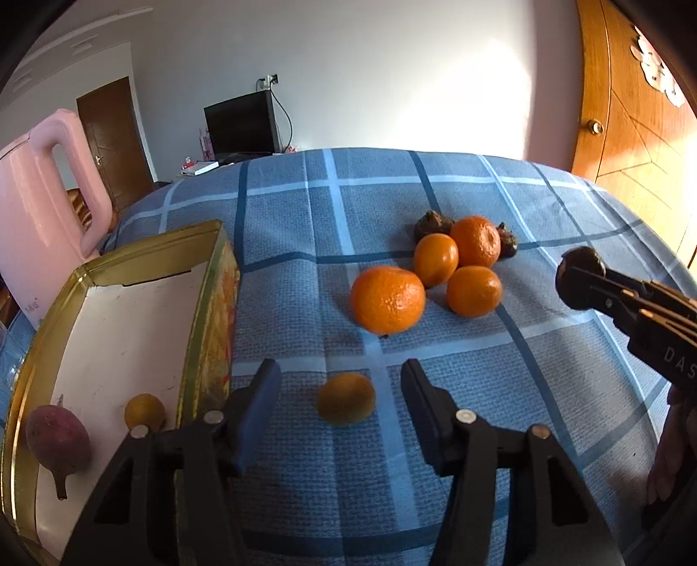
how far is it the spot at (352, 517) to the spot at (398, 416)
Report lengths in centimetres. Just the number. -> 5.9
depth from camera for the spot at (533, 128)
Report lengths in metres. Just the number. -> 0.723
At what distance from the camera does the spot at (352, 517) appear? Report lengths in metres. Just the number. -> 0.091
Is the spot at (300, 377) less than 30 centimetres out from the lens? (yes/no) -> Yes.
